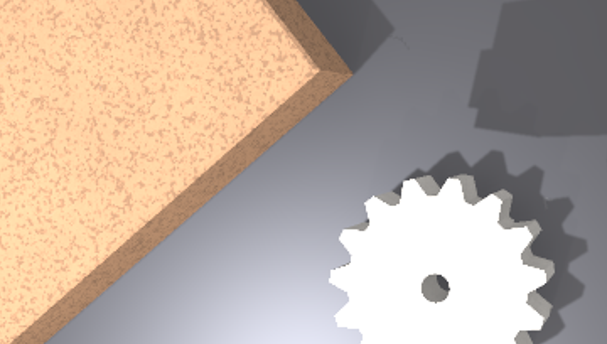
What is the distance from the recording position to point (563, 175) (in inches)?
9.16

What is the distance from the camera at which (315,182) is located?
0.254 meters

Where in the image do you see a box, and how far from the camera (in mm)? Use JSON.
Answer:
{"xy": [7, 135], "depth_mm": 255}

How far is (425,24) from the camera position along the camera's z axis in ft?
0.795

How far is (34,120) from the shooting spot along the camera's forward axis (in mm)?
252

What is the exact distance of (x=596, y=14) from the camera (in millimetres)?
228

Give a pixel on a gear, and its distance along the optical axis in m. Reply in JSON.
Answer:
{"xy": [415, 299], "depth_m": 0.231}

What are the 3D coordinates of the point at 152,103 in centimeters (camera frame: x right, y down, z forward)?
(-3.4, -1.6, 24.0)

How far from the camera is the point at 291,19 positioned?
0.236 metres

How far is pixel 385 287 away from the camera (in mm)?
234

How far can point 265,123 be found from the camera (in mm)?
236
